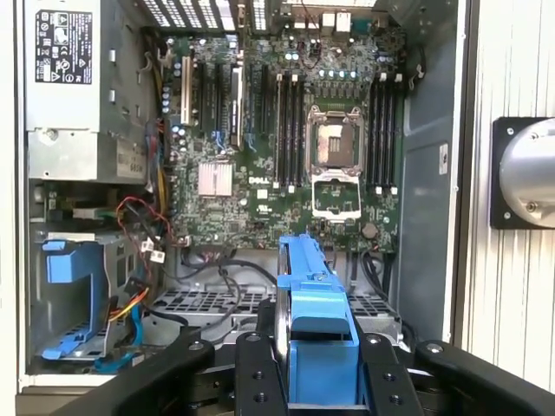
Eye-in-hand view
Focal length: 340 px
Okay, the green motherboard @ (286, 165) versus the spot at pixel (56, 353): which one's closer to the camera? the spot at pixel (56, 353)
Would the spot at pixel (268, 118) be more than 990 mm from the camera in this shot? no
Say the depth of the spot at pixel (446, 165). 343 mm
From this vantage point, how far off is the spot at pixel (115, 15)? 330 mm
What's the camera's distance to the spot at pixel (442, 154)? 350 mm
